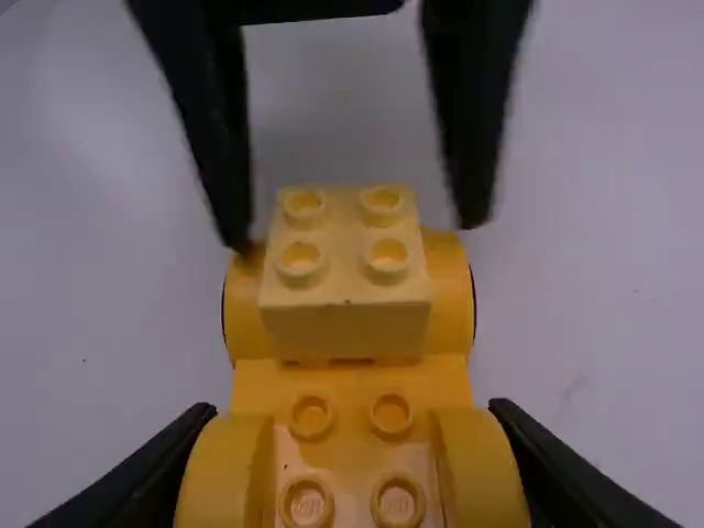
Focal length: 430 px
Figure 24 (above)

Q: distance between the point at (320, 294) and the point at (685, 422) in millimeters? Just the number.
96
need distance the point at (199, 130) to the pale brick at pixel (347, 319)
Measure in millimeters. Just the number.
46
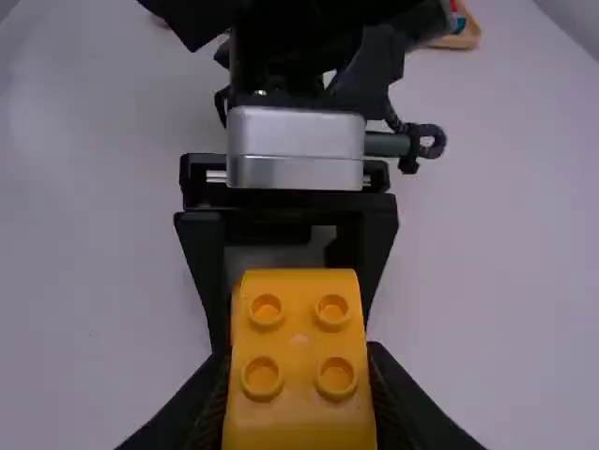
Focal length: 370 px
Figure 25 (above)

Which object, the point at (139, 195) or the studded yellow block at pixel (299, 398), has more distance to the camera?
point at (139, 195)
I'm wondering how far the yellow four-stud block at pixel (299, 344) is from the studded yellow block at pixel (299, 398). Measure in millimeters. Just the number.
12
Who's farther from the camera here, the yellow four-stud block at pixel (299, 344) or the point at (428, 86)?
point at (428, 86)
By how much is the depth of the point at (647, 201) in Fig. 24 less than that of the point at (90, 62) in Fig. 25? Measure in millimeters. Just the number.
182
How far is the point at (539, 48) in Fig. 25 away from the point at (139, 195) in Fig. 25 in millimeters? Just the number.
494
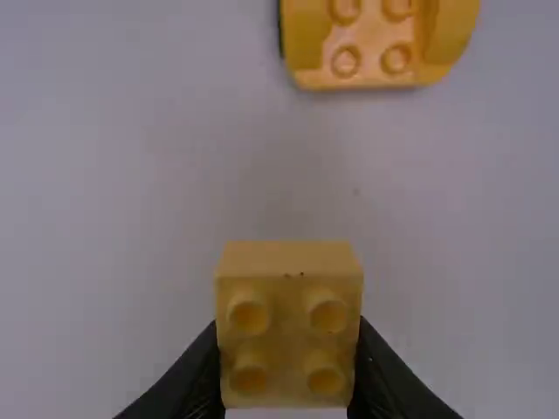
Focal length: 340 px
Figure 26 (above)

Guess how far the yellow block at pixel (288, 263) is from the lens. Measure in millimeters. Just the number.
80
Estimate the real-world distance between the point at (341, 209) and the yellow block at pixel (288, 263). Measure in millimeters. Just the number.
66
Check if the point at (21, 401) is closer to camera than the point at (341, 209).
no
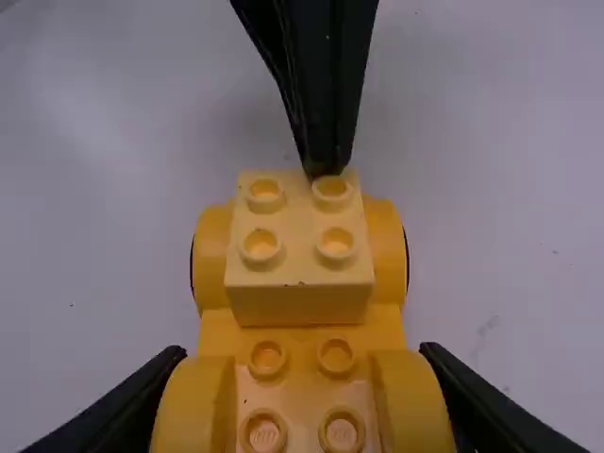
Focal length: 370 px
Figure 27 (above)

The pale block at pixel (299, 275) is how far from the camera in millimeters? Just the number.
80
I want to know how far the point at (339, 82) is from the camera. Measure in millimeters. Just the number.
80
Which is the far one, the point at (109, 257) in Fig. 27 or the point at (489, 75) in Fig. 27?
point at (489, 75) in Fig. 27
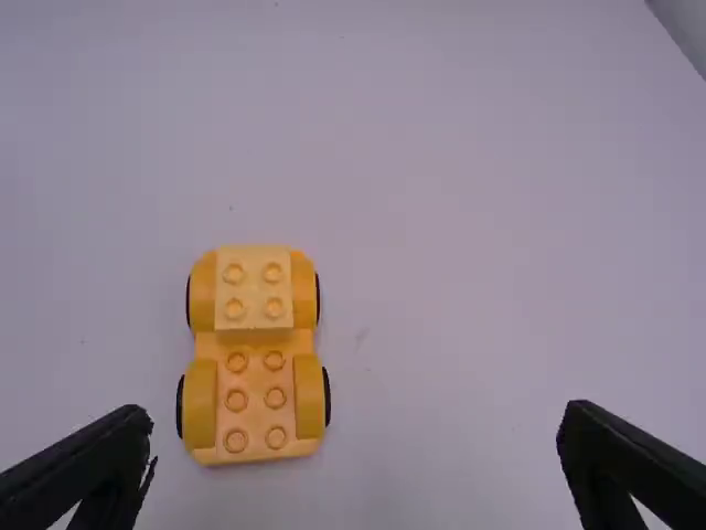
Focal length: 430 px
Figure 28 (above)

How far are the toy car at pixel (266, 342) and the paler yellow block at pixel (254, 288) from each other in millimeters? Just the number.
25
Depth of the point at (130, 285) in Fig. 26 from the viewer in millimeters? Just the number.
153
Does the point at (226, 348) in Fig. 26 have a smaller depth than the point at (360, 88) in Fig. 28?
yes
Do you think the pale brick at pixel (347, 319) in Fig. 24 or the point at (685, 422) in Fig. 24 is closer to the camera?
pale brick at pixel (347, 319) in Fig. 24
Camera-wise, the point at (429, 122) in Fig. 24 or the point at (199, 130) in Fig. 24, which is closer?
point at (199, 130) in Fig. 24
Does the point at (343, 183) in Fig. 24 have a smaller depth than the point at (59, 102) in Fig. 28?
yes
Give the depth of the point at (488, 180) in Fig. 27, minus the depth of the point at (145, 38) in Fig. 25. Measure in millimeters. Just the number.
-219
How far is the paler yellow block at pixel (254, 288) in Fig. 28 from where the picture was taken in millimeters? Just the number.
183
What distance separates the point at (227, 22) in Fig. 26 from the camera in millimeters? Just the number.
125
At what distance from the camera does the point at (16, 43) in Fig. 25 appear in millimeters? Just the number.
341
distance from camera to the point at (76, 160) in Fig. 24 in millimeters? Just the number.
182
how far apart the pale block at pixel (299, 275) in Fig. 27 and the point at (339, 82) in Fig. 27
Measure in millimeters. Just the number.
42
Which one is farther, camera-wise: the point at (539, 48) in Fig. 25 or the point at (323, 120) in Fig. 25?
point at (539, 48) in Fig. 25
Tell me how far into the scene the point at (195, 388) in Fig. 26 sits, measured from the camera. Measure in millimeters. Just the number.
60
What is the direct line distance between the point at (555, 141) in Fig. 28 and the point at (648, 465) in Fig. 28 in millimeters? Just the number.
301
